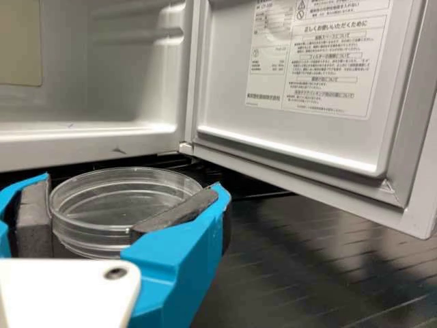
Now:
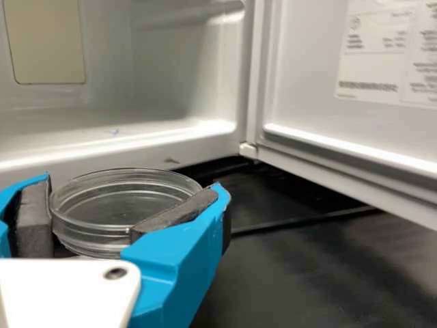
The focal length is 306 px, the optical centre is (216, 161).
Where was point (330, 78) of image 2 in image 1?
[241, 91]
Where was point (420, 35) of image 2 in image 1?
[291, 63]
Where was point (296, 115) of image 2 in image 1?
[220, 119]
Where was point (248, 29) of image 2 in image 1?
[186, 51]
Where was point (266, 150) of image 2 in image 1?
[200, 147]
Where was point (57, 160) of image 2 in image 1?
[23, 140]
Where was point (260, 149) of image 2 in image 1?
[195, 147]
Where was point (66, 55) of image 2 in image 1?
[25, 60]
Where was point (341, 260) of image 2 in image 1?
[243, 221]
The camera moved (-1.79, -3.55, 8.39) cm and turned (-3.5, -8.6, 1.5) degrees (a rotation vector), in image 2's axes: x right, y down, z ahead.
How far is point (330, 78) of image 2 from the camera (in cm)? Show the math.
Same point in image 1: (241, 91)
Lens distortion: small
Corrected for the turn = (241, 91) rotated by (3.5, 8.6, -1.5) degrees = (287, 68)
Shift in x = 287 − 330 = -43 px
Pixels from centre = 287 − 216 = 71 px
Depth = (focal length × move right − pixels from centre × move ahead) / shift = (306 × (-1.79) − 71 × 8.39) / (-43) = (-547.74 − 595.69) / (-43) = -1143.43 / (-43) = 26.6 cm
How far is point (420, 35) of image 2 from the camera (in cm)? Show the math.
Same point in image 1: (291, 63)
Lens distortion: small
Corrected for the turn = (291, 63) rotated by (3.5, 8.6, -1.5) degrees = (341, 34)
Shift in x = 341 − 420 = -79 px
Pixels from centre = 341 − 216 = 125 px
Depth = (focal length × move right − pixels from centre × move ahead) / shift = (306 × (-1.79) − 125 × 8.39) / (-79) = (-547.74 − 1048.75) / (-79) = -1596.49 / (-79) = 20.2 cm
